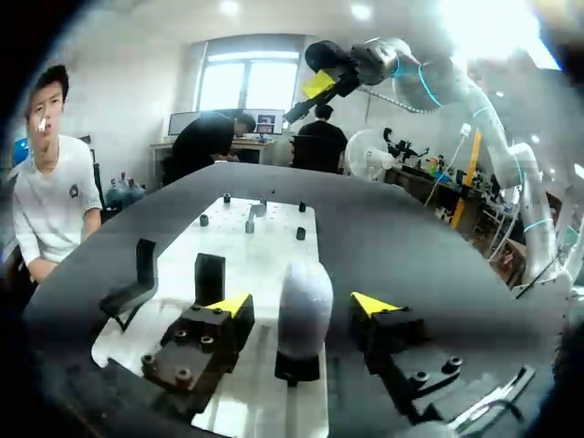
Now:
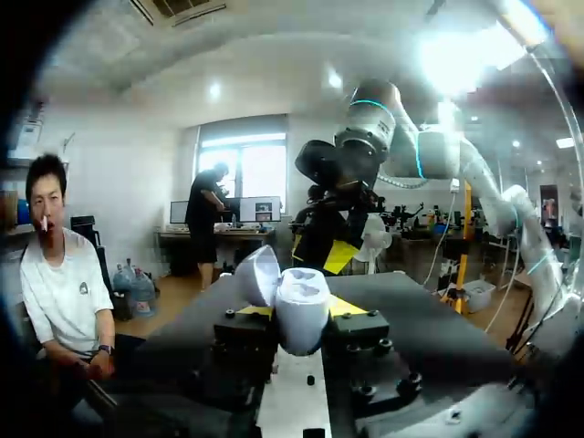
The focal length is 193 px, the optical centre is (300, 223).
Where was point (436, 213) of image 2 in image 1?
[440, 162]
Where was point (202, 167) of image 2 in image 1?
[206, 81]
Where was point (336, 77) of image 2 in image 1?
[359, 7]
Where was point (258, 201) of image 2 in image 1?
[261, 113]
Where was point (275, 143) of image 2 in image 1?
[286, 61]
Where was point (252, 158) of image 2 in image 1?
[260, 73]
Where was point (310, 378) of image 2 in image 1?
[299, 228]
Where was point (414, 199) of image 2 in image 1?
[421, 140]
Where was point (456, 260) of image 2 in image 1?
[451, 211]
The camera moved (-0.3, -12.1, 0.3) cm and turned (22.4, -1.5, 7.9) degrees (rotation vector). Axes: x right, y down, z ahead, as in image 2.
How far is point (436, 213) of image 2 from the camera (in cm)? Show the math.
In image 1: (440, 162)
Lens distortion: too large to triangulate
Depth by eye ≈ 210.0 cm
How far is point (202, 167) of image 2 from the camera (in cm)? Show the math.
In image 1: (206, 81)
Lens distortion: too large to triangulate
Depth by eye ≈ 292.2 cm
